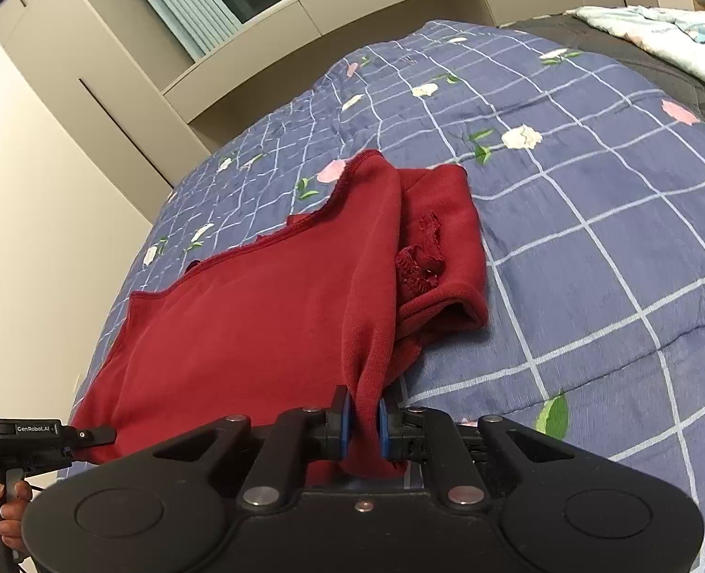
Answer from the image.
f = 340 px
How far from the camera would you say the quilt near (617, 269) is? 15.4 cm
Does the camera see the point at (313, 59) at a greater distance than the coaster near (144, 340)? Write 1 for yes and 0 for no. Not visible
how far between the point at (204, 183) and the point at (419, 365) 73.9 cm
